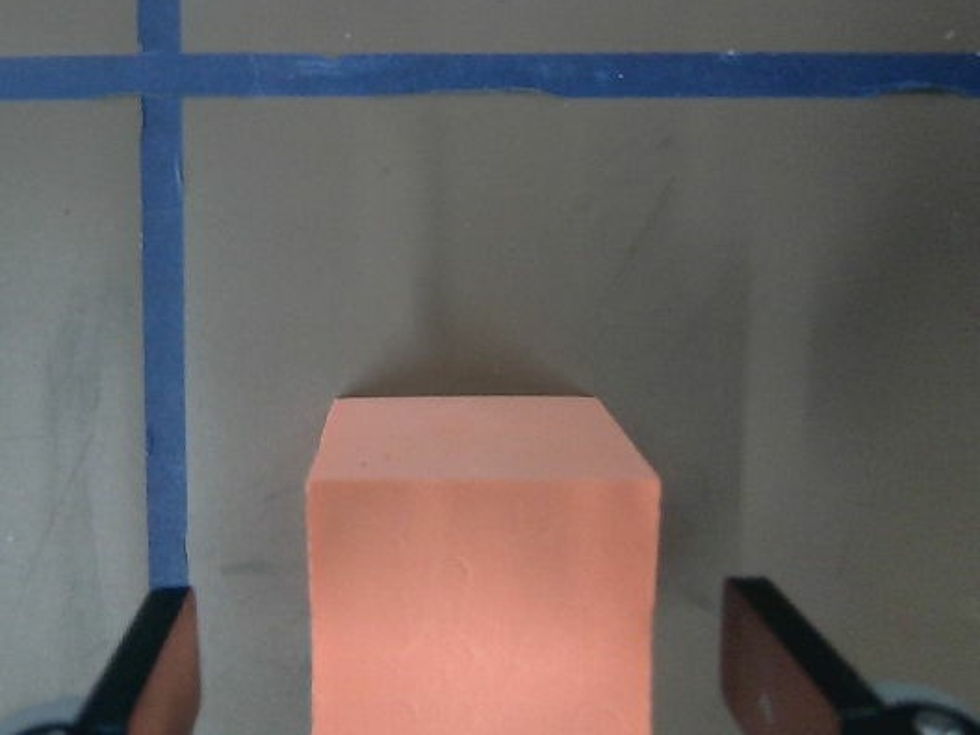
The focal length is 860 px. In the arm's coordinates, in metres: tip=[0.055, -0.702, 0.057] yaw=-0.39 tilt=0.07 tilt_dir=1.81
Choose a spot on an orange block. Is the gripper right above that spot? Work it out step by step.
Orange block: at (483, 529)
Where the gripper would land: (454, 602)
Offset right in the image ≈ 0.006 m
Offset up in the image ≈ 0.018 m
Image right, in the arm's axes = (cos(yaw), sin(yaw)) = (cos(-0.39), sin(-0.39)) = (0.925, -0.380)
Image up, in the arm's axes = (-sin(yaw), cos(yaw)) = (0.380, 0.925)
Move = offset right × image right + offset up × image up = 0.006 × (0.925, -0.380) + 0.018 × (0.380, 0.925) = (0.012, 0.014) m
New position = tip + move = (0.055, -0.702) + (0.012, 0.014) = (0.067, -0.688) m
Distance to move = √(0.012² + 0.014²) = 0.018 m
Lined up (within 0.02 m)? 0.018 < 0.02, so yes
